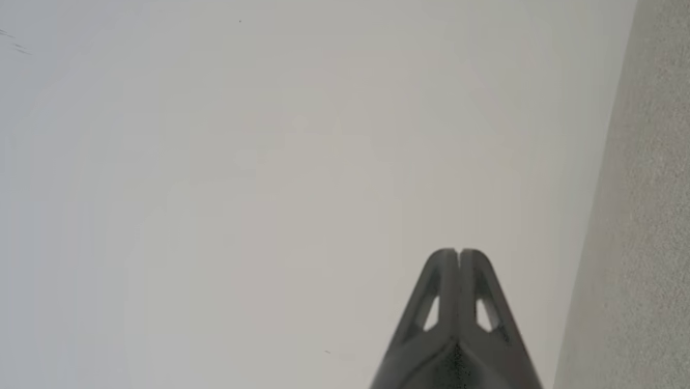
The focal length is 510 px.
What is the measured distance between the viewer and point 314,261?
64.3 cm

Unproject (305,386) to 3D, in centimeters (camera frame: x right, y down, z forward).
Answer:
(-5.1, 26.1, 72.8)

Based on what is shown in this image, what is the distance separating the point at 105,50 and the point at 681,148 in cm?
53.7

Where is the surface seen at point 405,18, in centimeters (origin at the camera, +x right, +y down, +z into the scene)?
(6.2, -18.1, 51.8)

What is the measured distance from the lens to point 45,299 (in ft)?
2.272

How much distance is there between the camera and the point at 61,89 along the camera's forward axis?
58.2cm

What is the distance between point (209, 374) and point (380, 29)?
0.501 m

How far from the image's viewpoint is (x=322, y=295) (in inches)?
26.05

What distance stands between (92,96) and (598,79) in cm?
53.8

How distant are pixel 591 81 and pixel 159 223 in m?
0.516

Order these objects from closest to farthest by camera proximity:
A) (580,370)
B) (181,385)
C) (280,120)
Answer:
(580,370), (280,120), (181,385)

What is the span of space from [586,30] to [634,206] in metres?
0.297

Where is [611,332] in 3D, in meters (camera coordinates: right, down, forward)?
(0.180, 0.095, 0.322)

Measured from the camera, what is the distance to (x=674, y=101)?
9.19 inches

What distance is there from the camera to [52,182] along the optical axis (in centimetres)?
62.6

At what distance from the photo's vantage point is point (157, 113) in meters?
0.584

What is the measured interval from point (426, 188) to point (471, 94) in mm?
122

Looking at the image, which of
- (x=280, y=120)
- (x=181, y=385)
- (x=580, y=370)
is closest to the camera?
(x=580, y=370)

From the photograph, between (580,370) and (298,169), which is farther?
(298,169)

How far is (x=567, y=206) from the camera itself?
0.581 meters

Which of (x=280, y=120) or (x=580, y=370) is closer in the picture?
(x=580, y=370)

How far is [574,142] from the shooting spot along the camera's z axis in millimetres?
550
